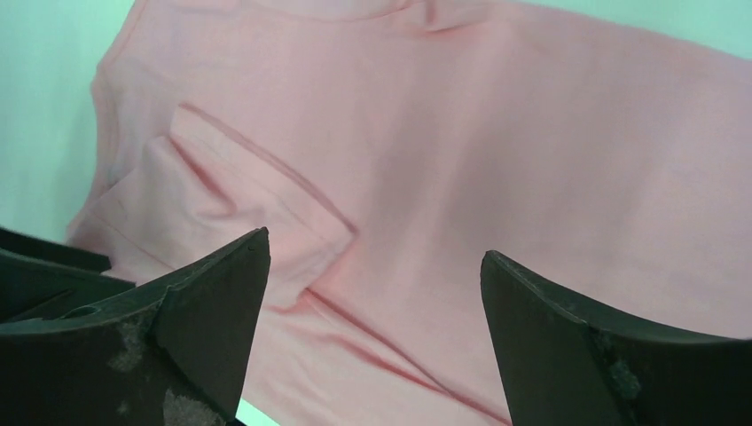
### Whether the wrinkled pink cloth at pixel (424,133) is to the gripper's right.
yes

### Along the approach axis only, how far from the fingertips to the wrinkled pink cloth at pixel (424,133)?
10.5 centimeters

